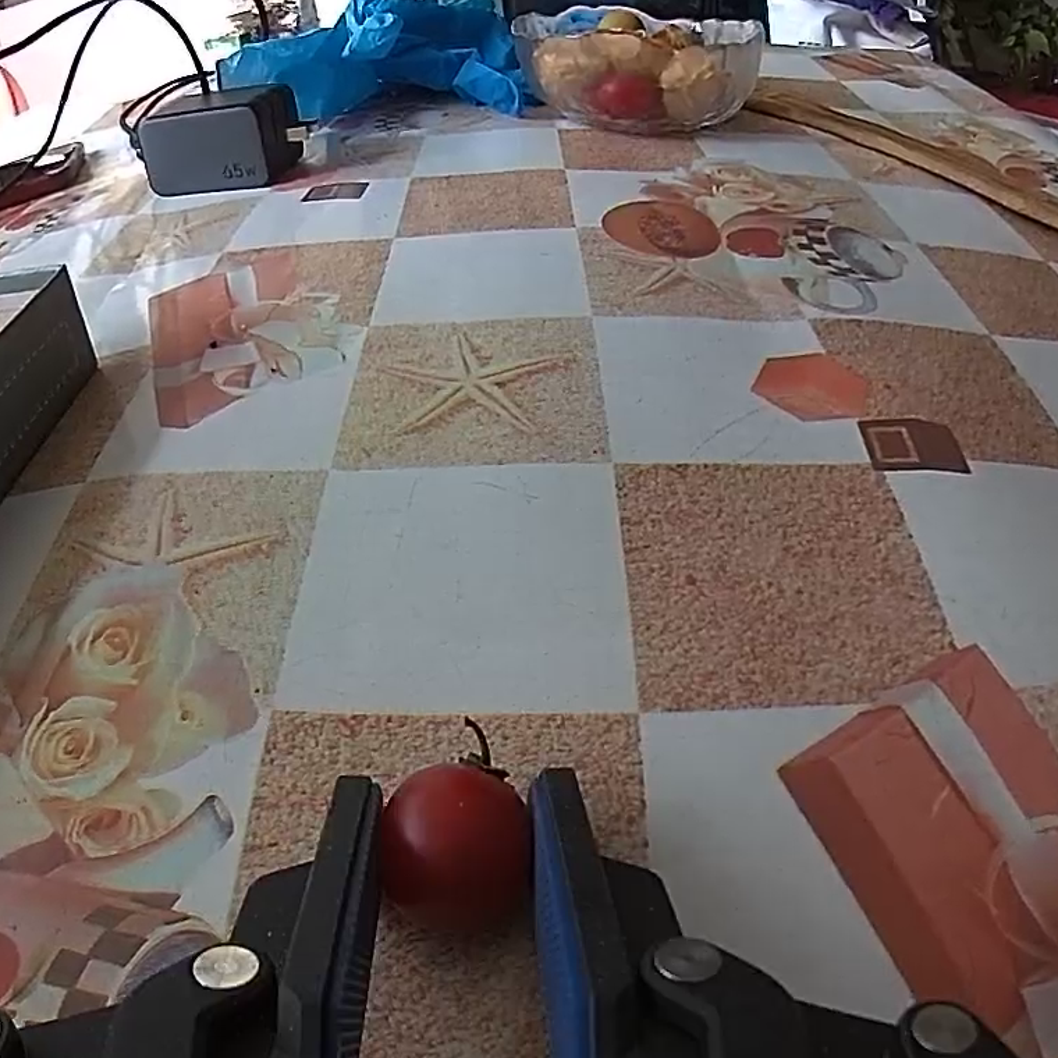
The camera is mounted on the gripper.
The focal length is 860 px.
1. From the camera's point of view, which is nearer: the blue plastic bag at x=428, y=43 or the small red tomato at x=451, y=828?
Pretty sure it's the small red tomato.
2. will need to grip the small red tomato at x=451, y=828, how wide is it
Something like 0.021 metres.
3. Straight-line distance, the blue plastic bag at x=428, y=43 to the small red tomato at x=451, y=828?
Looks like 0.427 metres.
